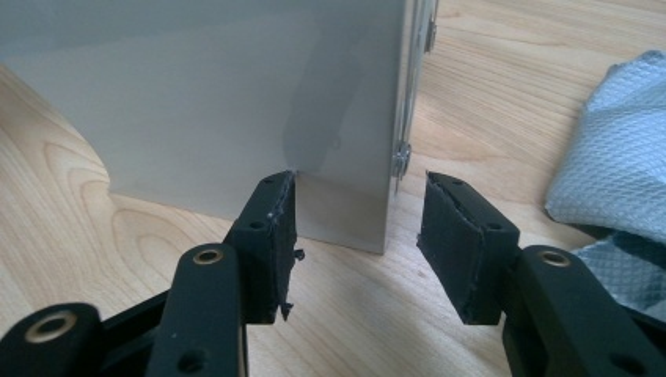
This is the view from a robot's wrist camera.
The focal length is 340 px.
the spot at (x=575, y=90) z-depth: 6.9 inches
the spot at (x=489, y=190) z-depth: 5.8 inches
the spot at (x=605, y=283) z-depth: 4.7 inches
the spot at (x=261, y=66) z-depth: 3.1 inches
